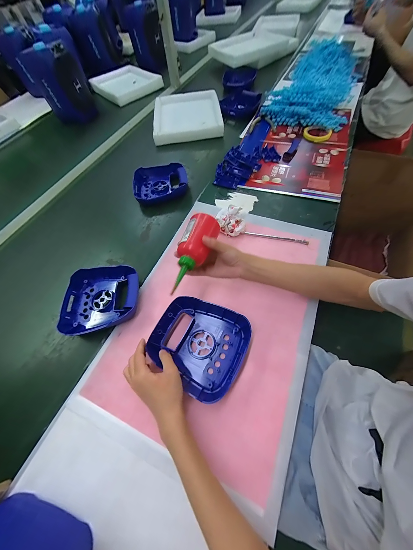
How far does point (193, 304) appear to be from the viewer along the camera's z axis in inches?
16.79

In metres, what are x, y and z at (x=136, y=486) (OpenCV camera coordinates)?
(-0.112, 0.340, 0.318)

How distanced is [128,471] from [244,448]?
0.197m

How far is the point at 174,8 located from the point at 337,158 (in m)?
1.589

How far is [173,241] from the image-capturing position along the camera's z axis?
557 millimetres

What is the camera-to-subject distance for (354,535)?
343 mm

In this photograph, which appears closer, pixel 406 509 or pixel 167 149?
pixel 406 509

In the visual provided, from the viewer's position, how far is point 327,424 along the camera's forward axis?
41.8cm

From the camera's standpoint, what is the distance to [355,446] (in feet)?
1.222

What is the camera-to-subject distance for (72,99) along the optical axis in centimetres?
92.6

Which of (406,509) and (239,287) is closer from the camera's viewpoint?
(406,509)

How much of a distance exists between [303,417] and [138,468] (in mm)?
369

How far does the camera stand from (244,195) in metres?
0.635

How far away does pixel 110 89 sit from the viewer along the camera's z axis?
3.535 feet

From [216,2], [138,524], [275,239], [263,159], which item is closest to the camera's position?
[138,524]

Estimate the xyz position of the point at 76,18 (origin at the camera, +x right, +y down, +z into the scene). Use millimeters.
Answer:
(-725, -1430, 1103)

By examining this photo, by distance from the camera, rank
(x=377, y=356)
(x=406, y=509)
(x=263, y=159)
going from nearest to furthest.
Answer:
1. (x=406, y=509)
2. (x=263, y=159)
3. (x=377, y=356)

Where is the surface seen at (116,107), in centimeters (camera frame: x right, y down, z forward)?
(-48.4, -89.5, 106.1)

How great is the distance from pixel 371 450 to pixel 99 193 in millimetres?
1260

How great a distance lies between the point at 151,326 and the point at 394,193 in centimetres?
131.2

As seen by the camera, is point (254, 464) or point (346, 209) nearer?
point (254, 464)

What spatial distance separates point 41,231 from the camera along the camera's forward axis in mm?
722

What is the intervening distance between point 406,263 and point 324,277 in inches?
44.94
